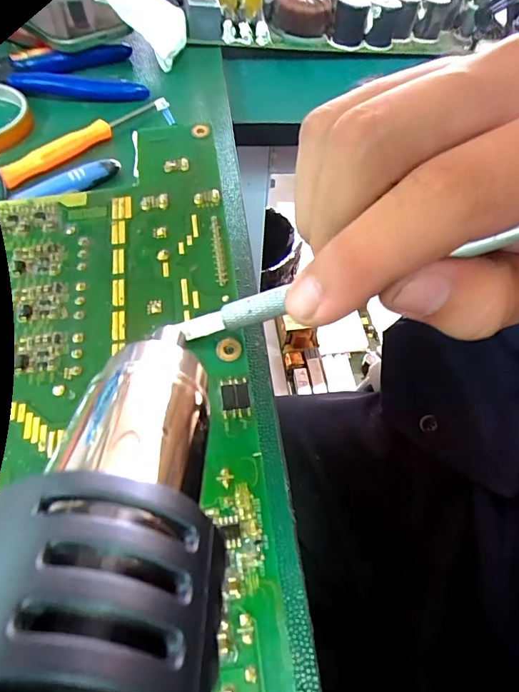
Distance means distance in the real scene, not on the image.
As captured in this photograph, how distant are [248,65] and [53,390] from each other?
0.389 metres

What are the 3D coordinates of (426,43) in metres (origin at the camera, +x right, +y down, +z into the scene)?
(0.160, -0.289, 0.411)

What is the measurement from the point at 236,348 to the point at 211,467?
0.035 m

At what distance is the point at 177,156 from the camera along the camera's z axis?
6.42 inches

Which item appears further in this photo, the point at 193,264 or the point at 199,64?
the point at 199,64

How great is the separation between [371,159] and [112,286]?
0.086 m

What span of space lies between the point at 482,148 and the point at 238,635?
0.119 m

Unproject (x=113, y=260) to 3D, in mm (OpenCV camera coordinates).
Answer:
(-48, -28, 143)

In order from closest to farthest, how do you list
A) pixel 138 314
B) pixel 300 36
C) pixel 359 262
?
pixel 359 262 → pixel 138 314 → pixel 300 36

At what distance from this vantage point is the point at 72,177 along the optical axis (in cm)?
24.8

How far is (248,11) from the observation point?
397mm

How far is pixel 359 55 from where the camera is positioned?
40.5 centimetres

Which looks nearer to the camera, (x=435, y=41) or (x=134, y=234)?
(x=134, y=234)

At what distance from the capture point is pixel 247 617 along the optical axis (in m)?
0.095

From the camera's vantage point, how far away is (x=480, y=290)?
10.4 centimetres

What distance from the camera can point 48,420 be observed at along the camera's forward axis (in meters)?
0.117

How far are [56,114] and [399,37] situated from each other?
0.326m

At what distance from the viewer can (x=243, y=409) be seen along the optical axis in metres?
0.119

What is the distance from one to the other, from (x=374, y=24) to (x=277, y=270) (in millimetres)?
584

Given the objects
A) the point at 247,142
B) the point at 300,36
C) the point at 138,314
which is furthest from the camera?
the point at 300,36

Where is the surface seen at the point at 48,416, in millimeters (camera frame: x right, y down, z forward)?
(-57, 19, 117)

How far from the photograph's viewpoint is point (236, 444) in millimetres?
114

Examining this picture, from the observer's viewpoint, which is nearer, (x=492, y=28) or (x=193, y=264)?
(x=193, y=264)
